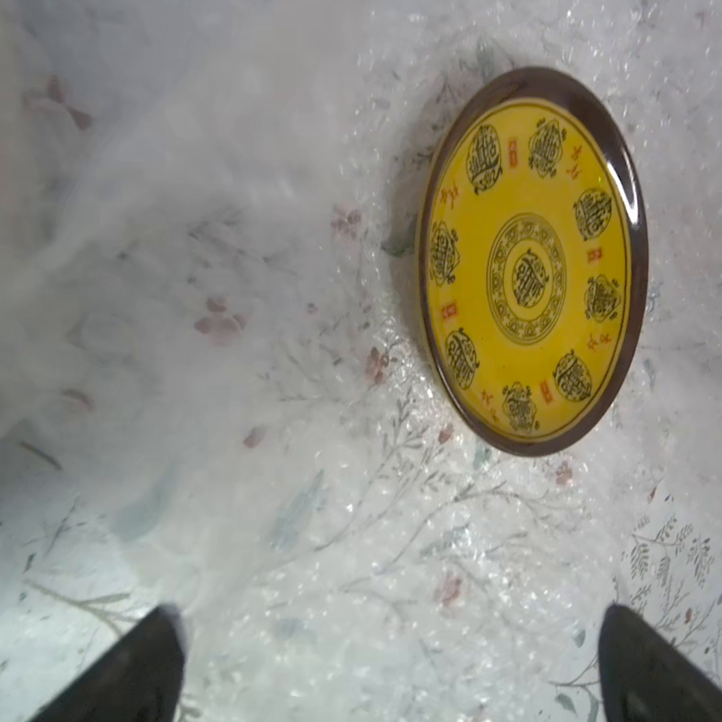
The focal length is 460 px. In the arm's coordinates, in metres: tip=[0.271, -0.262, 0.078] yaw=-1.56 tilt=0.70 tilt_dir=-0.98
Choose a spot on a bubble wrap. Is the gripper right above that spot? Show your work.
Bubble wrap: at (340, 530)
Going straight down, the gripper lands at: (276, 513)
Offset right in the picture ≈ 0.023 m
Offset up in the picture ≈ -0.011 m
Picture right, in the arm's axes = (cos(yaw), sin(yaw)) = (cos(-1.56), sin(-1.56)) = (0.011, -1.000)
Picture up, in the arm's axes = (-sin(yaw), cos(yaw)) = (1.000, 0.011)
Move = offset right × picture right + offset up × picture up = 0.023 × (0.011, -1.000) + (-0.011) × (1.000, 0.011) = (-0.011, -0.023) m
New position = tip + move = (0.271, -0.262) + (-0.011, -0.023) = (0.260, -0.285) m
Length of the move = √((-0.011)² + (-0.023)²) = 0.025 m
Lined up (within 0.02 m)? 0.025 ≥ 0.02, so no
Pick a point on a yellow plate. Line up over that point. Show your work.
Yellow plate: at (532, 259)
Going straight down, the gripper lands at: (276, 513)
Offset right in the picture ≈ 0.117 m
Offset up in the picture ≈ 0.084 m
Picture right, in the arm's axes = (cos(yaw), sin(yaw)) = (cos(-1.56), sin(-1.56)) = (0.011, -1.000)
Picture up, in the arm's axes = (-sin(yaw), cos(yaw)) = (1.000, 0.011)
Move = offset right × picture right + offset up × picture up = 0.117 × (0.011, -1.000) + 0.084 × (1.000, 0.011) = (0.085, -0.116) m
New position = tip + move = (0.271, -0.262) + (0.085, -0.116) = (0.356, -0.378) m
Length of the move = √(0.085² + (-0.116)²) = 0.144 m
Lined up before the move (within 0.02 m)? 0.144 ≥ 0.02, so no
